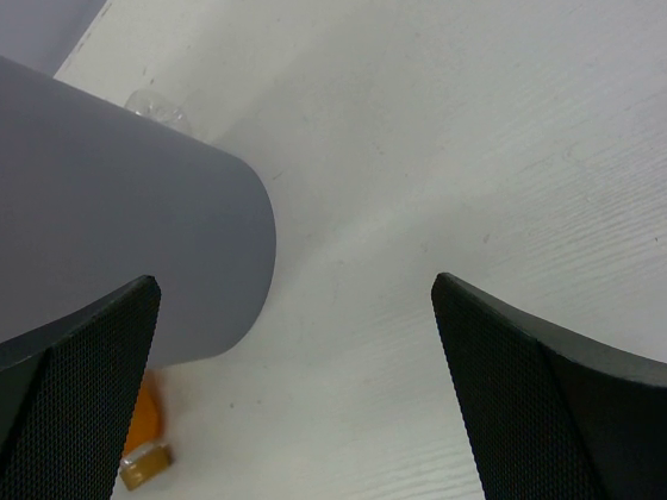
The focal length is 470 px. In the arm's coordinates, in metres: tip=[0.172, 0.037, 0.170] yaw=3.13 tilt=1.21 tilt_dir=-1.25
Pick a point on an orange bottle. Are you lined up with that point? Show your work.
Orange bottle: pixel (145, 457)
Spot straight below the gripper: (483, 296)
Error right in the image ≈ -0.290 m
Error up in the image ≈ -0.130 m
Image right, in the arm's axes = (cos(yaw), sin(yaw)) = (cos(3.13), sin(3.13)) = (-1.000, 0.012)
Image up, in the arm's axes = (-sin(yaw), cos(yaw)) = (-0.012, -1.000)
Move = error right × image right + error up × image up = -0.290 × (-1.000, 0.012) + (-0.130) × (-0.012, -1.000) = (0.292, 0.127) m
Goal = tip + move = (0.172, 0.037) + (0.292, 0.127) = (0.464, 0.164) m
Distance to move = √(0.292² + 0.127²) = 0.318 m
Lined up (within 0.02 m)? 0.318 ≥ 0.02, so no
